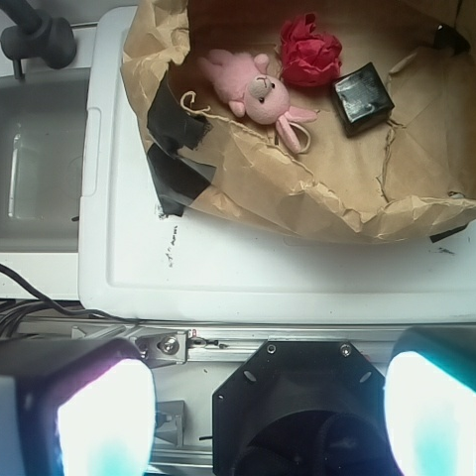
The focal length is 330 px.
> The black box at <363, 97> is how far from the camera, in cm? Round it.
27 cm
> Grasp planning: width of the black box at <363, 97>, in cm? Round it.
4 cm
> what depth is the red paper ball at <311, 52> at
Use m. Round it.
0.26 m
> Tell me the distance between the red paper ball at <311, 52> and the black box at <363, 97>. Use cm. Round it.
6 cm
